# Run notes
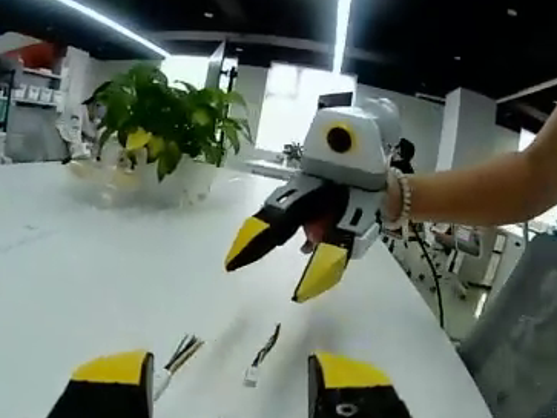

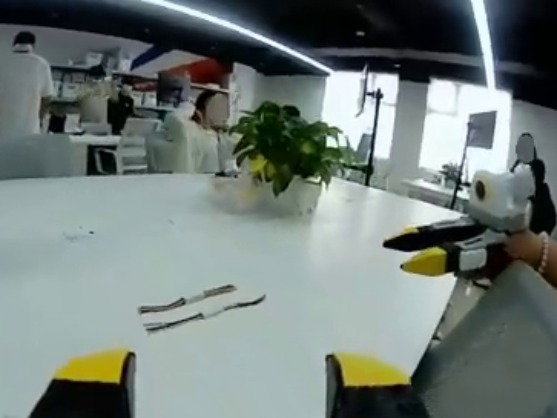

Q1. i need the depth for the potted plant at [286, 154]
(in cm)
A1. 91 centimeters

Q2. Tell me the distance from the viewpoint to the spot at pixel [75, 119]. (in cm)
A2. 457 centimeters

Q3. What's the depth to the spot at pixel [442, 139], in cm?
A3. 493 centimeters

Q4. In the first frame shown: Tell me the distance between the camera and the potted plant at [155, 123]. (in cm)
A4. 63 centimeters

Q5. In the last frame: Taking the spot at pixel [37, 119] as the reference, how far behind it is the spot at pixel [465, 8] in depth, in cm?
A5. 85 centimeters

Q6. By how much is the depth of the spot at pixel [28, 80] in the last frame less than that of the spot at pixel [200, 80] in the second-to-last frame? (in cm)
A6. 389 centimeters

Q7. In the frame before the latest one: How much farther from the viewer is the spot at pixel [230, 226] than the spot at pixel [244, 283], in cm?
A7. 27 centimeters

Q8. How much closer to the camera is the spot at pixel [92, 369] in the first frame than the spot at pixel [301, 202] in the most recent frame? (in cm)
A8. 87 centimeters

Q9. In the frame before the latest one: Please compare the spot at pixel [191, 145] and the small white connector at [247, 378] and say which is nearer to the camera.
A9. The small white connector at [247, 378]

